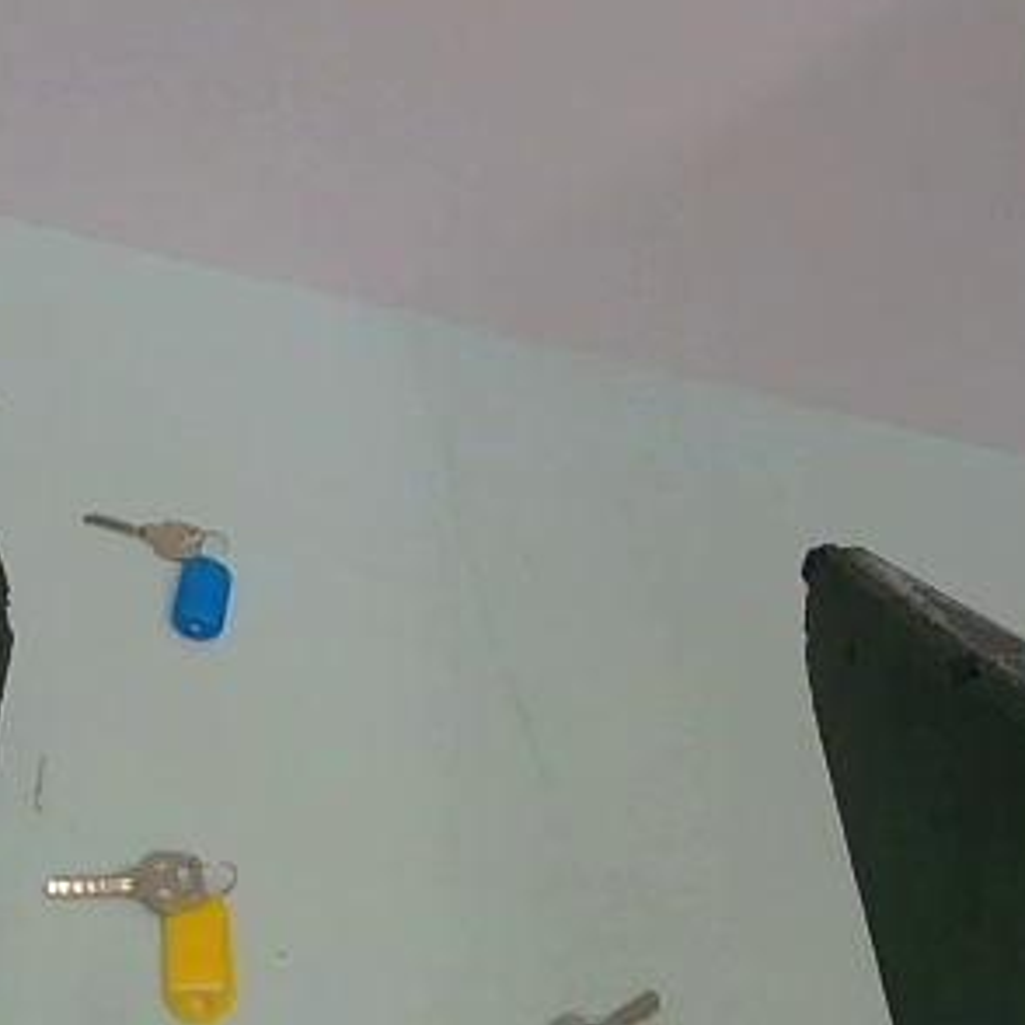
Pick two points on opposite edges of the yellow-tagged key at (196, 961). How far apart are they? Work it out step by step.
Physical size ≈ 3.8 cm
Edges: (196, 904), (196, 1023)
Apparent size = 1023 - 904 = 119 px
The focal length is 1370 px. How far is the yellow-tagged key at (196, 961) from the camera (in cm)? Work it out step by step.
Distance from the camera = focal length * physical size / apparent size = 1370 * 3.8 / 119 = 43.7 cm
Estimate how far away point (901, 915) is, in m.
0.123
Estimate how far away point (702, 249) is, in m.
0.823
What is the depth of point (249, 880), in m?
0.479
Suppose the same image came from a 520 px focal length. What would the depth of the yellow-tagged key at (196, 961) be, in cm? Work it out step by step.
Distance from the camera = focal length * physical size / apparent size = 520 * 3.8 / 119 = 16.6 cm
